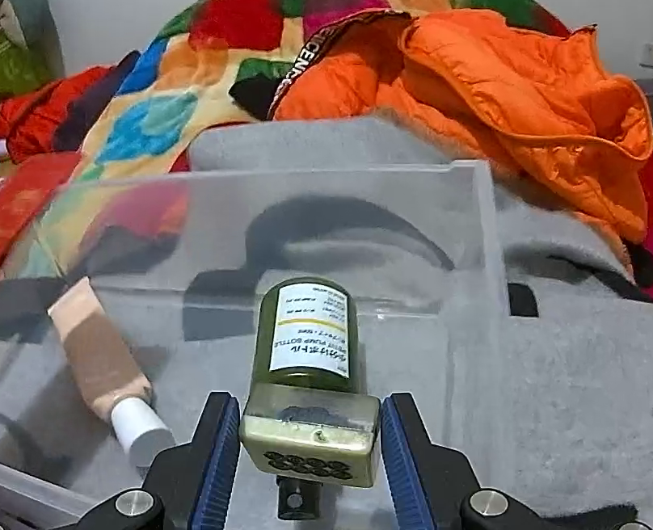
When the spot at <127, 403> and the spot at <305, 91> are compared by camera distance, the farther is the spot at <305, 91>.
The depth at the spot at <407, 354> is 8.6 inches.
The spot at <395, 350> is at a depth of 8.7 inches.
By my estimate, the spot at <572, 417> is 6.9 inches from the camera.
The depth at the spot at <512, 210> is 14.4 inches.
From the viewpoint of this photo, the spot at <379, 103> is 17.3 inches away.
